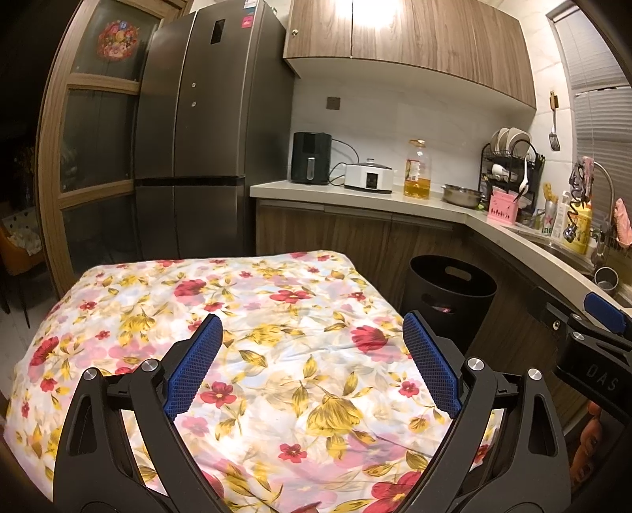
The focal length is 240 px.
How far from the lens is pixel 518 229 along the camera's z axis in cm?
75.6

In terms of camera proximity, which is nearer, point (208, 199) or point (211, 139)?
point (211, 139)

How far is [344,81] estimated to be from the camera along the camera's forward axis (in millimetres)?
1271

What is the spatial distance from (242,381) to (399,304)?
38.82 inches

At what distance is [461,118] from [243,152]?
1382 millimetres

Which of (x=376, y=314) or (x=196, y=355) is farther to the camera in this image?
(x=376, y=314)

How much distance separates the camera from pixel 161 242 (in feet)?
3.590

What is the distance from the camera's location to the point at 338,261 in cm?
67.4

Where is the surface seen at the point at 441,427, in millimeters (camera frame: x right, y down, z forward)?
(163, 224, 210)

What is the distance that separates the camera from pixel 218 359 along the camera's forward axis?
28.7 cm

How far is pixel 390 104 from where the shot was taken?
1.272 metres

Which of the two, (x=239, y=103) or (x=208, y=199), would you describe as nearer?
(x=239, y=103)

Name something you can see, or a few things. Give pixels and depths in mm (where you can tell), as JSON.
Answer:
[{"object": "black trash bin", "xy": [450, 300], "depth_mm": 389}, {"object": "flower-cloth table", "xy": [268, 324], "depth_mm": 376}, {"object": "tall fridge", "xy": [205, 138], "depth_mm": 871}, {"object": "wooden glass door", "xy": [90, 130]}]

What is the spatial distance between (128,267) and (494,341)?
108.3cm

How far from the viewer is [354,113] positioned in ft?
4.392

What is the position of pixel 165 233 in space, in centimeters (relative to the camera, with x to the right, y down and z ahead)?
(-76.1, -8.9, 107.0)

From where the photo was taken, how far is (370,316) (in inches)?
17.46

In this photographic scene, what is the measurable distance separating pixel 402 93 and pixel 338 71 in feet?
1.439
